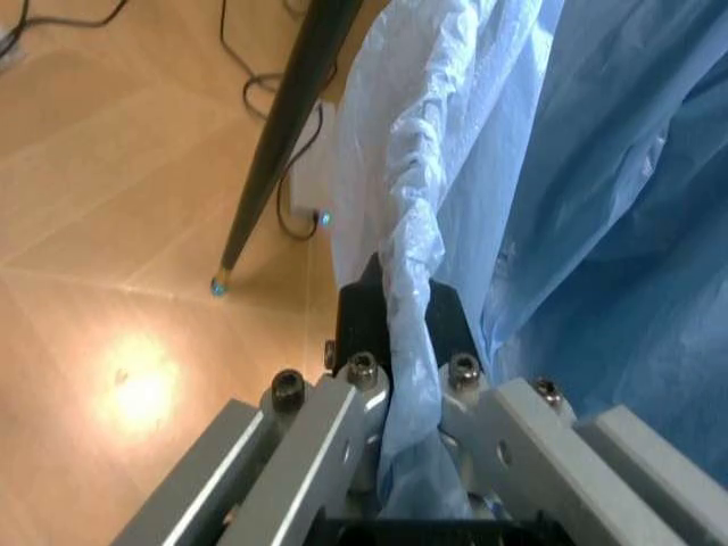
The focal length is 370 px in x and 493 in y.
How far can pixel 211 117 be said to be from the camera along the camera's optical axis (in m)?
0.910

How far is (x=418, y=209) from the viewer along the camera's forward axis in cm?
10.5

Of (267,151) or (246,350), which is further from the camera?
(246,350)

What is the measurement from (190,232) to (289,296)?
0.808ft

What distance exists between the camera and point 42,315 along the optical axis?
67.8cm

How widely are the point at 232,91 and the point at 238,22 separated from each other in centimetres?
17.5

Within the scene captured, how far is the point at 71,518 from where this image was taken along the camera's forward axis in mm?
632

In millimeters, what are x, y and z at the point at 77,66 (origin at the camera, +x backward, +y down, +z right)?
(-805, -352, -635)

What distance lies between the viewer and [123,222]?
772mm

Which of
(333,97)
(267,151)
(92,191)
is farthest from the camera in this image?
(333,97)

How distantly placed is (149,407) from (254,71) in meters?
0.681

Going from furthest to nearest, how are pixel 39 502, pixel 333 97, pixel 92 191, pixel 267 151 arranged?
pixel 333 97
pixel 92 191
pixel 39 502
pixel 267 151

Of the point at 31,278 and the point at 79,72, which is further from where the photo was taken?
the point at 79,72

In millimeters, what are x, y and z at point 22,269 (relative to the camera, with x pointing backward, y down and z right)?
(-682, -13, -641)

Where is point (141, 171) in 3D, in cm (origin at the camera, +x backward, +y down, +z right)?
(-81.1, -17.8, -49.4)

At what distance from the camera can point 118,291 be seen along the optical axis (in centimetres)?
74.0

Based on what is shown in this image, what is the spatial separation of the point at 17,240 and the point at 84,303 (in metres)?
0.145

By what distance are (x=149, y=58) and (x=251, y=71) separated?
0.797ft

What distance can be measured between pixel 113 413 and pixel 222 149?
49.5 cm

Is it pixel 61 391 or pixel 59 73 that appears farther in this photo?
pixel 59 73

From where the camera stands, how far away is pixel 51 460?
2.095 feet

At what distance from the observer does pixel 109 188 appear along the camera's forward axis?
2.545ft

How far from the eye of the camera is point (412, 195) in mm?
107
